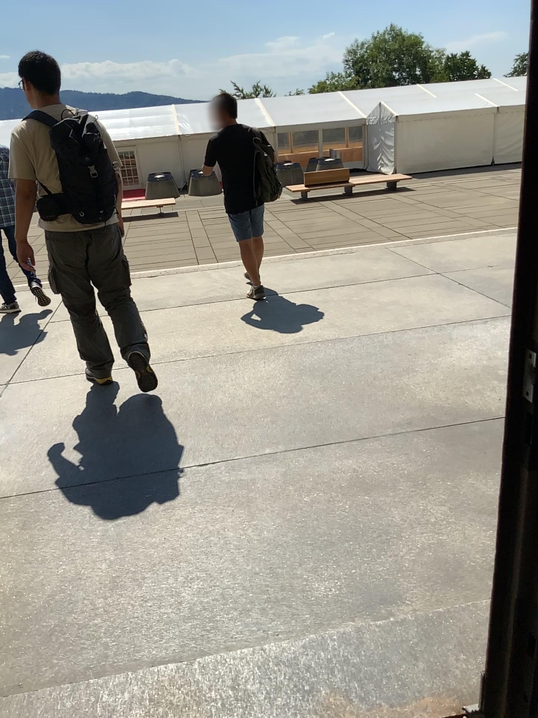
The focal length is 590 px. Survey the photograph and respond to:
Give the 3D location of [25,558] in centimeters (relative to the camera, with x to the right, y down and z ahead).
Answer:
(-88, 75, 215)

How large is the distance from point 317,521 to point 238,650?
63 cm

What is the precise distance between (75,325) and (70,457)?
3.01 ft

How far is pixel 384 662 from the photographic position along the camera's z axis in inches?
63.0

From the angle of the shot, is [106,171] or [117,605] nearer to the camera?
[117,605]

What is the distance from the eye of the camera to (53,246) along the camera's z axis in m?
3.23

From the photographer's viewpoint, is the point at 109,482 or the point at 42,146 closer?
the point at 109,482

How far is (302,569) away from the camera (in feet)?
6.46

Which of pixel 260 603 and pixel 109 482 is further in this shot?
pixel 109 482

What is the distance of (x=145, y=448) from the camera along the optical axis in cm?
284

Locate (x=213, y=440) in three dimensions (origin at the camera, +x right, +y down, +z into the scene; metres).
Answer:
(-0.27, 0.43, 2.89)

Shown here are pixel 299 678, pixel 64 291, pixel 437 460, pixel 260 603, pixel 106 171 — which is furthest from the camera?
pixel 64 291

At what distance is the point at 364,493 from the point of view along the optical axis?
2.35 metres

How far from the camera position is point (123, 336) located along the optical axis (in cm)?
339

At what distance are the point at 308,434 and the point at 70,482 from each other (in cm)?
110

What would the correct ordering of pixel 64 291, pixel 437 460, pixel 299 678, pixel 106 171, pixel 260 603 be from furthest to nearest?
1. pixel 64 291
2. pixel 106 171
3. pixel 437 460
4. pixel 260 603
5. pixel 299 678

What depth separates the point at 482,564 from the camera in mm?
1918

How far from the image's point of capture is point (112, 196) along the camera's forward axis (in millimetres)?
3068

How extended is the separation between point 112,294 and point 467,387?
2022 mm

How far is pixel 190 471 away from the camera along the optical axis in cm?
261

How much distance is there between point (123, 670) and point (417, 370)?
233 cm

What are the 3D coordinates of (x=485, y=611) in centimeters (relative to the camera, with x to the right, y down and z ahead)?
(63, 75, 171)

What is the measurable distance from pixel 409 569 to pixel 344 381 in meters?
1.58
